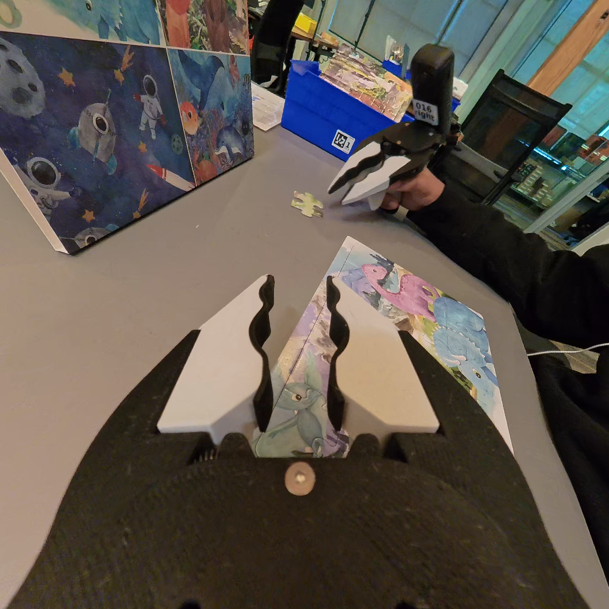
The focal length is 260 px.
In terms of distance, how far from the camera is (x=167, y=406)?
0.222 ft

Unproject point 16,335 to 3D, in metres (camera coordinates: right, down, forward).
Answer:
(-0.157, 0.017, 0.140)

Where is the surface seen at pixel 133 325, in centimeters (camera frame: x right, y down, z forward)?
(-11.2, 1.4, 16.7)

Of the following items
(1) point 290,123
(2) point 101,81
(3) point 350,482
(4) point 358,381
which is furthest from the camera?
(1) point 290,123

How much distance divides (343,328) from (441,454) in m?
0.051

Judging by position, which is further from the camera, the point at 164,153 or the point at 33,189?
the point at 164,153

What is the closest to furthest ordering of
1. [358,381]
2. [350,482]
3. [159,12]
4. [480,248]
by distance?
[350,482], [358,381], [159,12], [480,248]

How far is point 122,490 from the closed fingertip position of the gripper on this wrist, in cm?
11.9

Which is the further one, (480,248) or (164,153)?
(480,248)

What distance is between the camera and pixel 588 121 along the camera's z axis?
4.239 meters

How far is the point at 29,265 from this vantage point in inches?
6.53

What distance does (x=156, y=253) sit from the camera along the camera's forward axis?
21.0 cm

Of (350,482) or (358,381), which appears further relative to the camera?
(358,381)

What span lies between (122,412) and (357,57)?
85.3 cm

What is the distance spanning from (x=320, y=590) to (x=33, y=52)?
249 mm

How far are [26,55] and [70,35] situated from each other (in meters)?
0.032

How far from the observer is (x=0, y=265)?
159mm

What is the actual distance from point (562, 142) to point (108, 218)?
22.787ft

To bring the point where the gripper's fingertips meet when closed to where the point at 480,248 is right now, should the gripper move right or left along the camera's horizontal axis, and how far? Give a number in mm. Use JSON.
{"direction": "right", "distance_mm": 275}

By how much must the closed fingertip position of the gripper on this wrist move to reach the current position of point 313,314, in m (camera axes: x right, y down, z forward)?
(0.008, 0.024, 0.081)

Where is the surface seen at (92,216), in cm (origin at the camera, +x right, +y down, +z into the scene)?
(-15.4, -6.4, 18.5)

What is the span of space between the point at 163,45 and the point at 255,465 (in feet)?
0.999

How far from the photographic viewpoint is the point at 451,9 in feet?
14.822

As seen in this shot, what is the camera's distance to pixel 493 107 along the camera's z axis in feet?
5.143

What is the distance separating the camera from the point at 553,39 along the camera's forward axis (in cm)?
382.7

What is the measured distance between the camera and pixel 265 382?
7.6cm

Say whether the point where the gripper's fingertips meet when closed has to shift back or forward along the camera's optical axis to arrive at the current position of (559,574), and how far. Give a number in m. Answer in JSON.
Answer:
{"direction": "back", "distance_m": 0.110}
